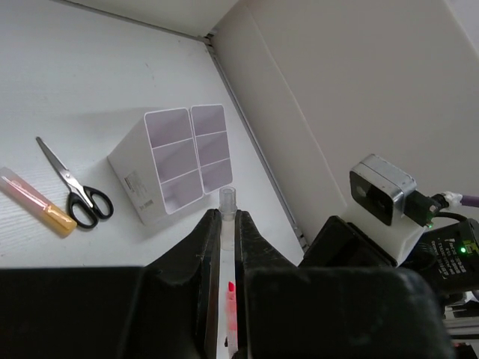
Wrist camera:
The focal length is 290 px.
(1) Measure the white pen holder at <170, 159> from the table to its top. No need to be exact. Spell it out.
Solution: twelve centimetres
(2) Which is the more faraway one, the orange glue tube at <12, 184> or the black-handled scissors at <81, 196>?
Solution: the black-handled scissors
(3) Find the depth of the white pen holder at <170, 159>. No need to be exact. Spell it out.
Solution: fifty-four centimetres
